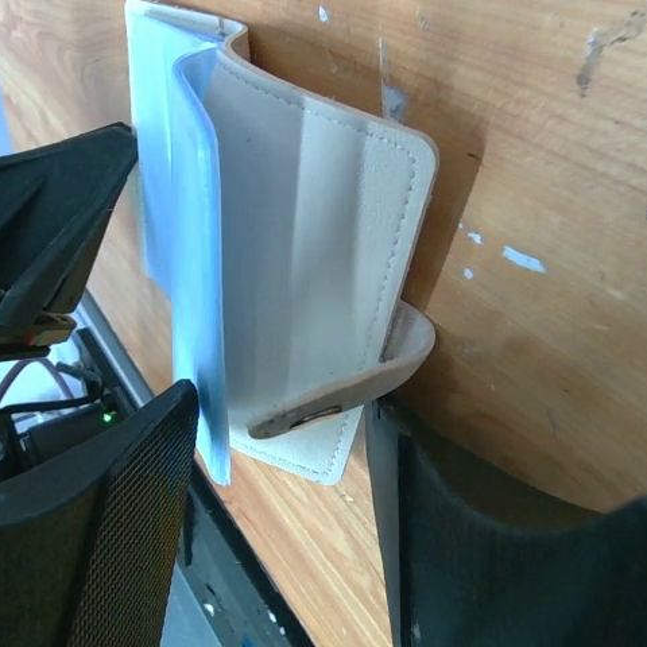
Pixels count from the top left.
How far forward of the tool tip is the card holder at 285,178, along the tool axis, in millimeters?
Approximately 24 mm.

